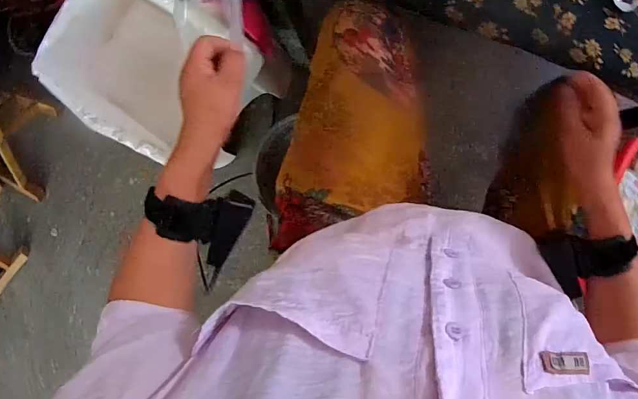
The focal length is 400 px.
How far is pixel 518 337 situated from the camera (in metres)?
0.20

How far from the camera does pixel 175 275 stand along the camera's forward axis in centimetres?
34.9

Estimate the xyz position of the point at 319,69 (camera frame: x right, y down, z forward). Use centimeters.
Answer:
(-0.2, -13.7, 40.3)

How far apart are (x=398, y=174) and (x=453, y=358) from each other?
0.26 metres

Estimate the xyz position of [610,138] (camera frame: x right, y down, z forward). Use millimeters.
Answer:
(256, -56, 279)

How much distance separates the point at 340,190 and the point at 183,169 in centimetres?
16.1

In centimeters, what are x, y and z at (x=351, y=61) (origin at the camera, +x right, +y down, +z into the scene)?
(3.0, -14.0, 38.6)

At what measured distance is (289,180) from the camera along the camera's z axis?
0.43 m

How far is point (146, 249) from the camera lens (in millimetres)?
352

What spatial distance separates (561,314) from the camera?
214mm

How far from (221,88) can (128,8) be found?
0.41 m

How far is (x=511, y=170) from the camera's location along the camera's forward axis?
1.437 feet

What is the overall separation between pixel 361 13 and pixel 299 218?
0.23 m

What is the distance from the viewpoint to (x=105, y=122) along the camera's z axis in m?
0.51

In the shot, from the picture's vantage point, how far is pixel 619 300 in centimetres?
28.2

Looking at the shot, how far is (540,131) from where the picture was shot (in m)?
0.40

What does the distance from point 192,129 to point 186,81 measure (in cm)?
4.3
